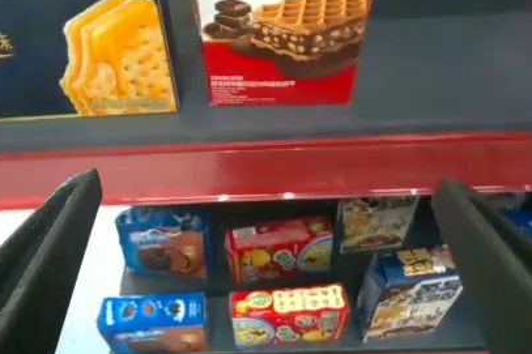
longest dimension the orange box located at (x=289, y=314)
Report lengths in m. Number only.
0.141
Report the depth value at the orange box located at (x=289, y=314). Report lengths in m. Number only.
0.521
